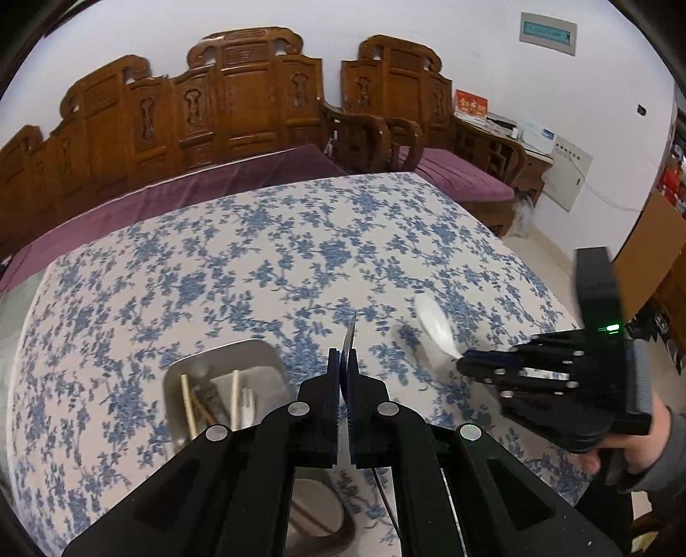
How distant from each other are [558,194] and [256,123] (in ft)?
5.901

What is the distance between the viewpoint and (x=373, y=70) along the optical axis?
3.198ft

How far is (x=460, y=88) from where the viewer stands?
114.8cm

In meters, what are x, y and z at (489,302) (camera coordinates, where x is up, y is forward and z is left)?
(-0.018, 0.369, -0.231)

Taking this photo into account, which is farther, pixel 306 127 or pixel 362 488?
pixel 306 127

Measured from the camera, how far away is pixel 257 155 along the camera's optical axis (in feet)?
3.345

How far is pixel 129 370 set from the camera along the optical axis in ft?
0.805

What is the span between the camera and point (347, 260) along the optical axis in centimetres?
40.8

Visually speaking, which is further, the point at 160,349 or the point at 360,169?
the point at 360,169

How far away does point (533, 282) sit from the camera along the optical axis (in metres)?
0.414

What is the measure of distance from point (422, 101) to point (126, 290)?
1562 millimetres

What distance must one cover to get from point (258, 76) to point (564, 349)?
132.3 cm

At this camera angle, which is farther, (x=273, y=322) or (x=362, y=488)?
(x=273, y=322)

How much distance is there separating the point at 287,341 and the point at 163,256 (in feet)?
0.966

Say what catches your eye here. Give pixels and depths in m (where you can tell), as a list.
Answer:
- thin flat utensil (350, 336)
- spoon (433, 328): 0.234 m
- grey metal tray (266, 358): 0.263 m
- round table (257, 266): 0.387 m
- cardboard box (648, 240)

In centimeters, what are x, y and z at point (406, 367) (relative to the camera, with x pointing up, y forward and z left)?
(-8.9, 29.1, -7.4)

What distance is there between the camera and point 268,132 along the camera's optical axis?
0.989 m

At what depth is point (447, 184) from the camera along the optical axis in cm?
87.0
